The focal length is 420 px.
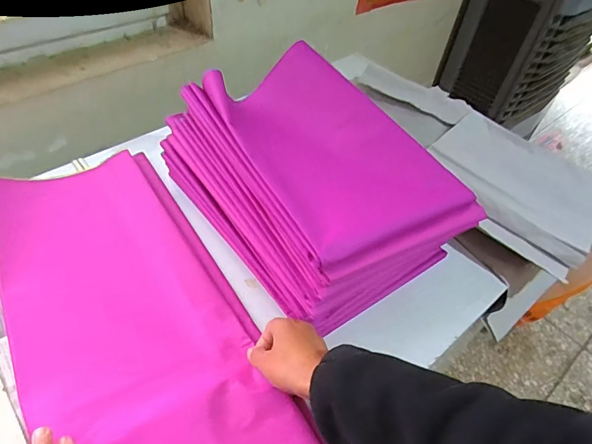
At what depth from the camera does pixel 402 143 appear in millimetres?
545

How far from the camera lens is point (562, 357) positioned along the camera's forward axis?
142.1 centimetres

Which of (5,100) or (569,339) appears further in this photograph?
(569,339)

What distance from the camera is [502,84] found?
1.216 meters

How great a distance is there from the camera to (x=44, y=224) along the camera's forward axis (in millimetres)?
540

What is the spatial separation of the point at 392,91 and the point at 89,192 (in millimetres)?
572

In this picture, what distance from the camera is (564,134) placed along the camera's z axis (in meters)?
1.988

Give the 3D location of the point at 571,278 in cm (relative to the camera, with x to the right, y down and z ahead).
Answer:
(74.5, 15.3, 112.7)

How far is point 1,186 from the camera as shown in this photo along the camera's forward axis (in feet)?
1.833

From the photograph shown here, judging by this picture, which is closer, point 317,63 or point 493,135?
point 317,63

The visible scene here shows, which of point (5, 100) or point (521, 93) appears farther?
point (521, 93)

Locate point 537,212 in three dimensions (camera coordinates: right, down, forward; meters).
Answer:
(0.387, -0.016, 0.667)

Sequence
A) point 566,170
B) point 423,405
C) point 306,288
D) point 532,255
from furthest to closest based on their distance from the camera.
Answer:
point 566,170 → point 532,255 → point 306,288 → point 423,405

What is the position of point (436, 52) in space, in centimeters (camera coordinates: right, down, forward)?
(42.4, -51.0, 125.8)

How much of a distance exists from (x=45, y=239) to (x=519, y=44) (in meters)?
1.184

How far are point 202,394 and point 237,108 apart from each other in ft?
1.298

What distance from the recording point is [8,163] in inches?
26.29

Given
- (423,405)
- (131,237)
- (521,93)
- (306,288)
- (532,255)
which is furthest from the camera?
(521,93)

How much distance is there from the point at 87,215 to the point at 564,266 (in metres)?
0.688

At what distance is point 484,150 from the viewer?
0.732 meters

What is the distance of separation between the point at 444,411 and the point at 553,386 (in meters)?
1.363

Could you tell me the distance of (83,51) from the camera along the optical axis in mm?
694

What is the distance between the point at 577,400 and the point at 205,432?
1.394 m
